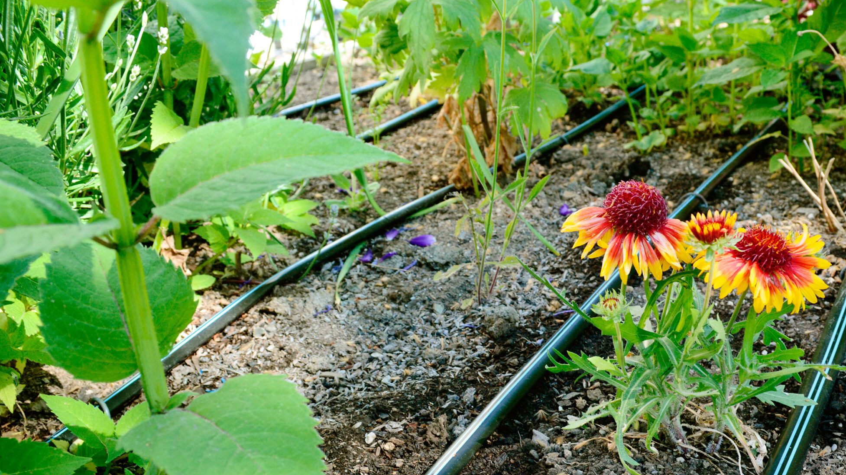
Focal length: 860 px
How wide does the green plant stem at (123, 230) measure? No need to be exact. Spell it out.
ten millimetres
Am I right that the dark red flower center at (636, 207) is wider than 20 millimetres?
yes
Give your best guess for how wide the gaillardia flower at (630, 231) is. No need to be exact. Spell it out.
seventy-three millimetres
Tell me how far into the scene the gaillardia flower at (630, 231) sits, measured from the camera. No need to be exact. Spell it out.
five hundred thirty-four millimetres
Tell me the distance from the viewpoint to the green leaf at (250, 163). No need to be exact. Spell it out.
three hundred seventy-six millimetres
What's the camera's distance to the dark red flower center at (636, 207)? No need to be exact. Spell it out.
five hundred twenty-seven millimetres
